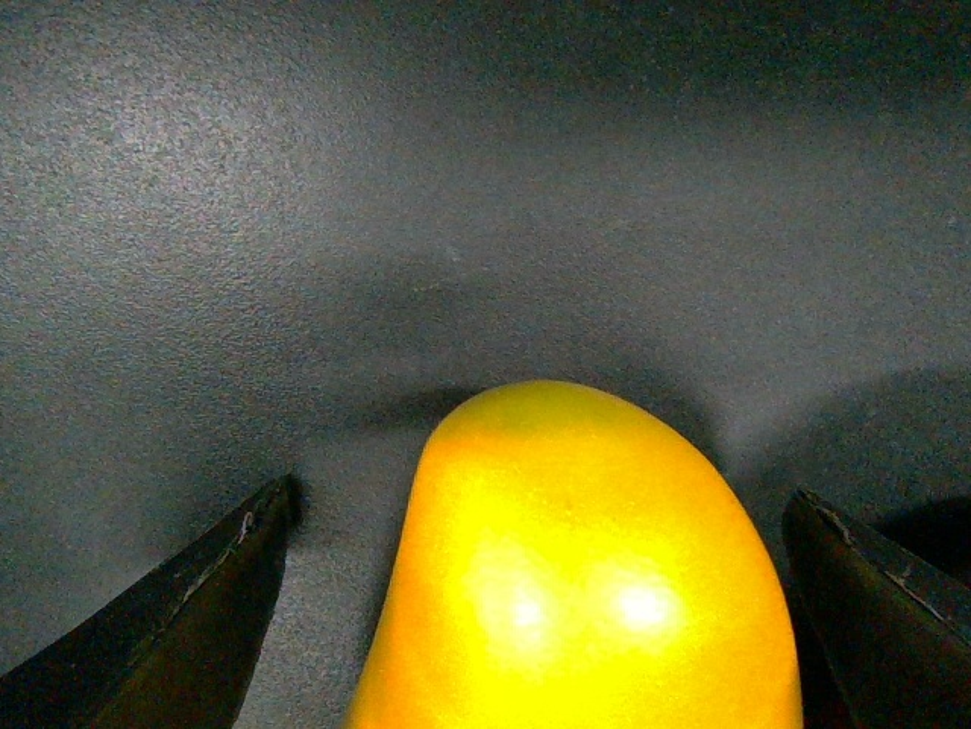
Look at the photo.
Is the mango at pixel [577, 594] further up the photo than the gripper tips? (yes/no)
no
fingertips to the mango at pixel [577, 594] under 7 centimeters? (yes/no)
yes
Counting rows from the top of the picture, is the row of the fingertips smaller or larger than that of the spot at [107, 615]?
smaller
